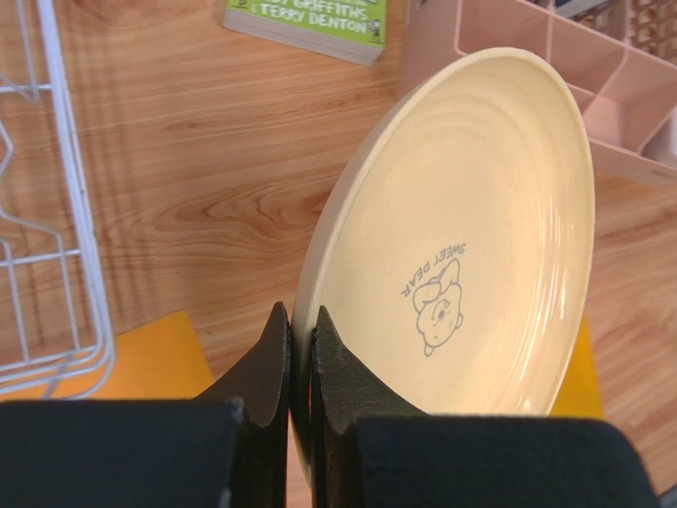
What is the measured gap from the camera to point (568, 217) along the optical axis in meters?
0.232

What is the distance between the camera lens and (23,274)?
286mm

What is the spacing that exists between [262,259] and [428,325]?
0.609ft

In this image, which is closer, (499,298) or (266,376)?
(266,376)

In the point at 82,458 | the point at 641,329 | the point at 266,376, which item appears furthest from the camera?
the point at 641,329

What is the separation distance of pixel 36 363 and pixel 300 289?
25.5 cm

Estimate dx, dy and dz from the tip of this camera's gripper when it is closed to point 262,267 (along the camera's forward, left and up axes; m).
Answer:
(0.199, 0.047, 0.010)

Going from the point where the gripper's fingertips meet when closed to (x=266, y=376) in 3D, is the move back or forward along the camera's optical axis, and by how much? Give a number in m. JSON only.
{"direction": "back", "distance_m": 0.061}

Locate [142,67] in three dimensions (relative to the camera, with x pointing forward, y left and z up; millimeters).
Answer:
(332, 147, 140)

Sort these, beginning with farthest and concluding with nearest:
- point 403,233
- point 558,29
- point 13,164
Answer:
1. point 558,29
2. point 13,164
3. point 403,233

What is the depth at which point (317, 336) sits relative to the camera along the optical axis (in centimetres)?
11.2

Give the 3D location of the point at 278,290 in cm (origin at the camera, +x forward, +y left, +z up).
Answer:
(35.0, 4.7, -2.8)

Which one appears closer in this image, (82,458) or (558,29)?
(82,458)

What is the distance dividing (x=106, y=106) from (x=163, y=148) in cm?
5.0

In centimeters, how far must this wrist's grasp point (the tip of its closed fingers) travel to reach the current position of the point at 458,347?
9.1

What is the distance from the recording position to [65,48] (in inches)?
12.31

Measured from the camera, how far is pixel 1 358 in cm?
27.5

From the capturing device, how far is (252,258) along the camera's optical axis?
13.62 inches

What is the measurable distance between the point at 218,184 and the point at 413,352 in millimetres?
218

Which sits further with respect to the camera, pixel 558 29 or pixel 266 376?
pixel 558 29

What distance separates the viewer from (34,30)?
0.306m

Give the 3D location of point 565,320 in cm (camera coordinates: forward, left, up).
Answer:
(24.5, -11.7, -3.5)

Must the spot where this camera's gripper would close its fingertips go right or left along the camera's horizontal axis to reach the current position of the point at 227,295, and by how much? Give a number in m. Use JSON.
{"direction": "left", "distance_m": 0.071}

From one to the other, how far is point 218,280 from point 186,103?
5.39 inches

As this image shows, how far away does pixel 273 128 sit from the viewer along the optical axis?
365mm

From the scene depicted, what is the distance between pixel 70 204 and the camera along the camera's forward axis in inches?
11.92

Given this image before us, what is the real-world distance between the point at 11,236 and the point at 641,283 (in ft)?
1.879
